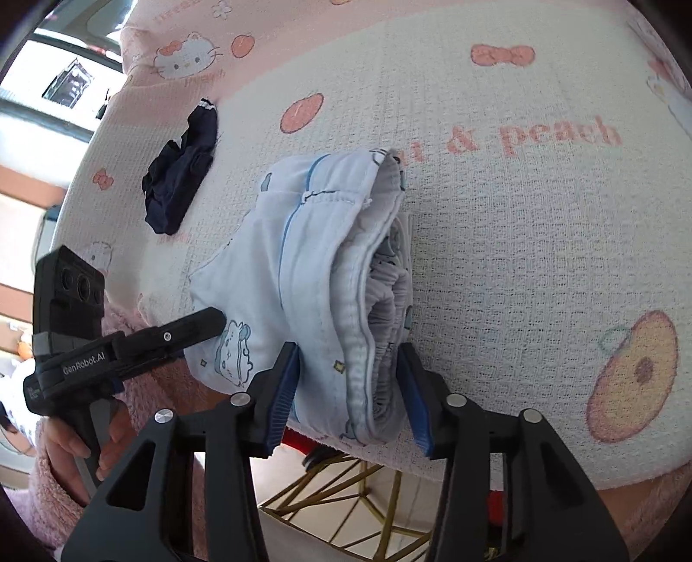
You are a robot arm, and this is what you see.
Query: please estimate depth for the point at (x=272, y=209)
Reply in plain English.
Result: About 118 mm.
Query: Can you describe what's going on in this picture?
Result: A black gripper is positioned around a folded white garment with small printed drawings, while a hand holds another black gripper marked GenRobot.AI at the left. A crumpled dark navy cloth lies farther back. Everything rests on a pale fabric decorated with pink bows, fruit and a cartoon cat face.
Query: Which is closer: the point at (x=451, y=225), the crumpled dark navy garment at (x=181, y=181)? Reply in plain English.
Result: The point at (x=451, y=225), by the look of it.
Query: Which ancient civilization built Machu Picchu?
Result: The Inca
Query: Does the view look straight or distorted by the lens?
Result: Distorted, with a wide-angle look and dark corners
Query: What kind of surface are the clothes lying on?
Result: A pale, textured fabric with a pink print
